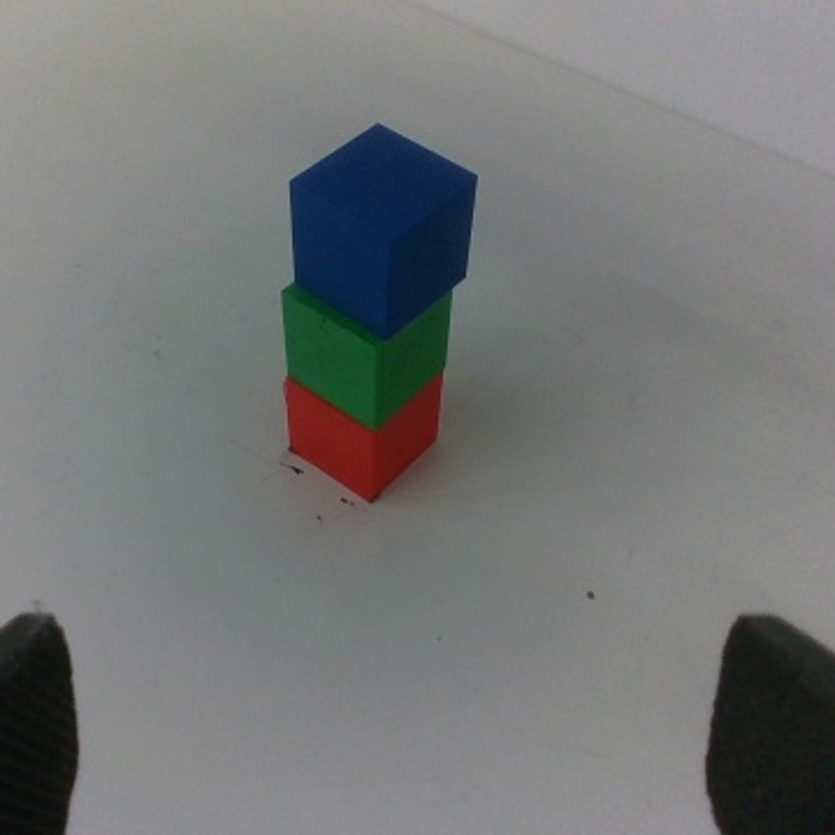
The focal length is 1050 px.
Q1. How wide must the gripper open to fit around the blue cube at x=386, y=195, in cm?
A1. 7.4 cm.

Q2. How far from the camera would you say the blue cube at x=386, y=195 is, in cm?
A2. 37.2 cm.

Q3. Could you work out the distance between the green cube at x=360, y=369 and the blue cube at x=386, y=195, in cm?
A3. 7.1 cm.

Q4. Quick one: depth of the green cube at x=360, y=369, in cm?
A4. 40.9 cm.

